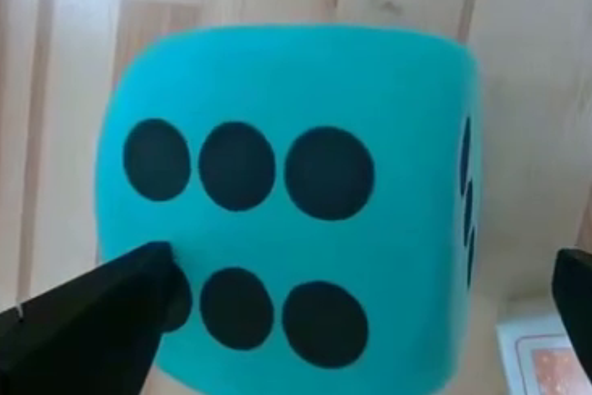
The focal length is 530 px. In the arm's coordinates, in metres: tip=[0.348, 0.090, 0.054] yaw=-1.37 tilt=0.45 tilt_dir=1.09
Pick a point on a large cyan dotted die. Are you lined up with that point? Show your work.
Large cyan dotted die: pixel (288, 161)
Spot straight below the gripper: (366, 266)
Offset right in the image ≈ -0.011 m
Offset up in the image ≈ 0.023 m
Image right, in the arm's axes = (cos(yaw), sin(yaw)) = (cos(-1.37), sin(-1.37)) = (0.199, -0.980)
Image up, in the arm's axes = (-sin(yaw), cos(yaw)) = (0.980, 0.199)
Move = offset right · image right + offset up · image up = -0.011 · (0.199, -0.980) + 0.023 · (0.980, 0.199) = (0.020, 0.015) m
Goal = tip + move = (0.348, 0.090) + (0.020, 0.015) = (0.368, 0.105) m
Length of the move = √(0.020² + 0.015²) = 0.025 m
Lined up (within 0.02 m)? 0.025 ≥ 0.02, so no
